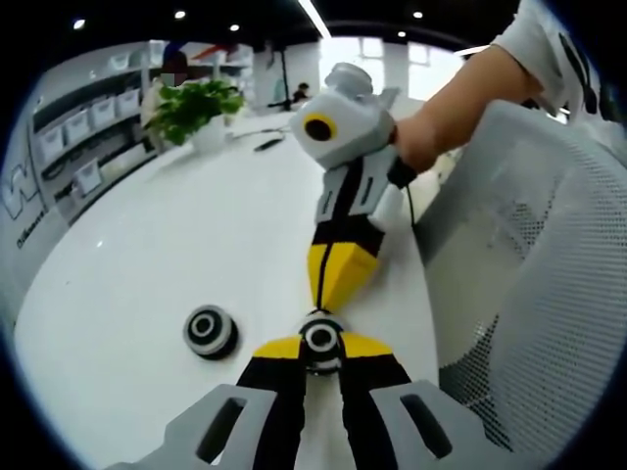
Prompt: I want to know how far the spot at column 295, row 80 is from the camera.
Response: 330.6 cm.

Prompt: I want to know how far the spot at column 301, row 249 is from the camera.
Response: 21.4 cm.

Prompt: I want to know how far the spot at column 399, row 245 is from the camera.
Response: 21.1 cm.

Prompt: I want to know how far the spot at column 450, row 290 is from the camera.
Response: 17.8 cm.

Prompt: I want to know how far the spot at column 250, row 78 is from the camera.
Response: 302.0 cm.

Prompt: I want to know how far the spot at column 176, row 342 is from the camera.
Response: 13.2 cm.

